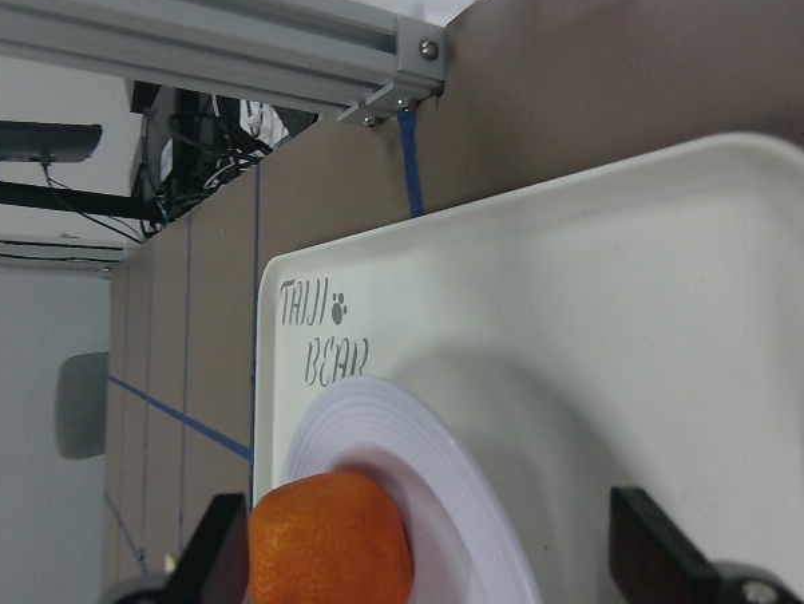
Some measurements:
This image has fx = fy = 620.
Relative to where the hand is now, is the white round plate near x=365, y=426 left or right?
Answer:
Confirmed: left.
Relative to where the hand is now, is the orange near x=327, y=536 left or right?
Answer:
Confirmed: left.
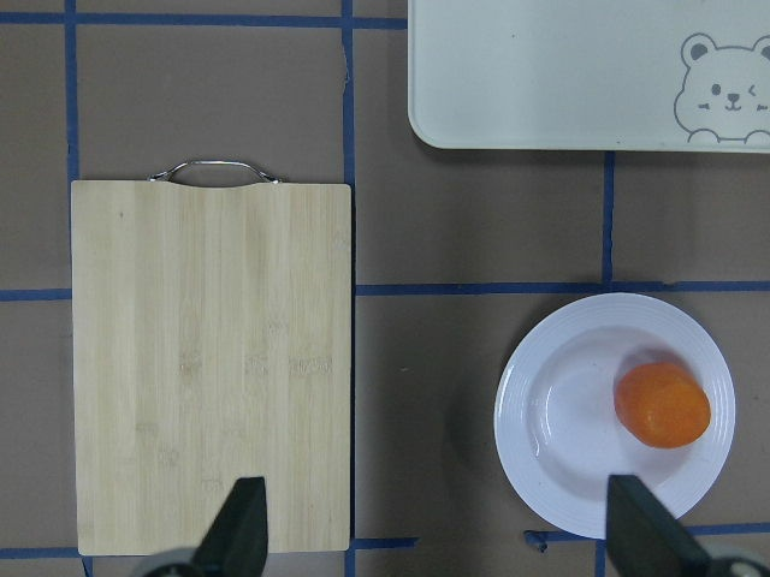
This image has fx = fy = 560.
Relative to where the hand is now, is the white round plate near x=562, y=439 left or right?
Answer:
Confirmed: right.
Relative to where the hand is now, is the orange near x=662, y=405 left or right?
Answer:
Confirmed: right.
